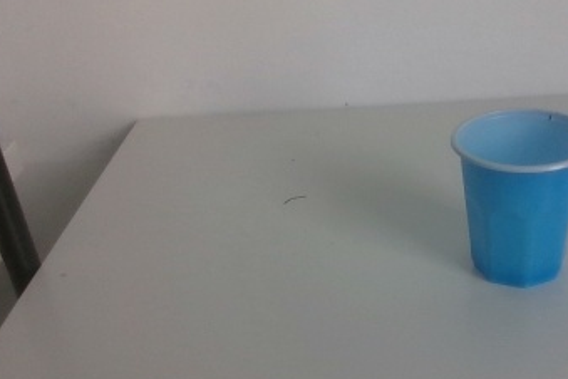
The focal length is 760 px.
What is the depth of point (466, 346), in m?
0.370
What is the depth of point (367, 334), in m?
0.383
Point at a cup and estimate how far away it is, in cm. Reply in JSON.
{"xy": [523, 148], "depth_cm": 42.0}
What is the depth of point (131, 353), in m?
0.382
